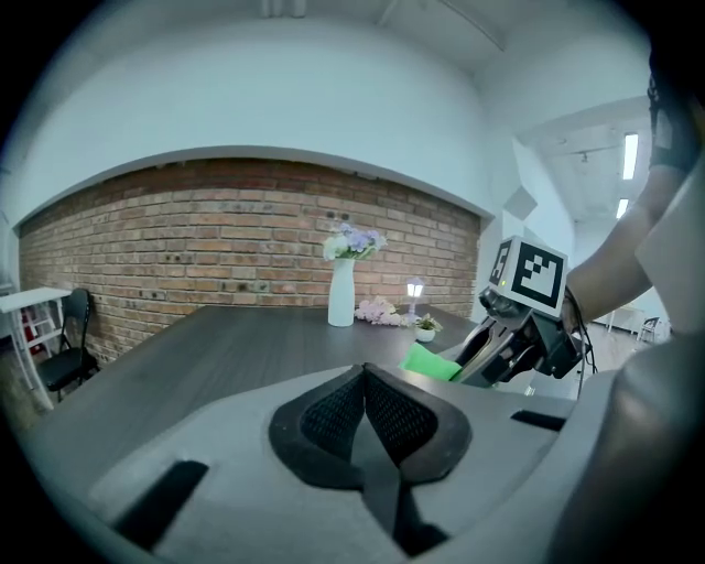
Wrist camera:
What's the distance between the surface at [322, 214] and the surface at [455, 191], in inches? A rough figure will do.
=> 30 inches
what is distance between the surface at [342, 169] and the surface at [462, 218]
I need it in inches. A rough figure will do.
=> 34 inches
i need the depth for the surface at [322, 214]
I need it in inches. A rough figure will do.
=> 29 inches
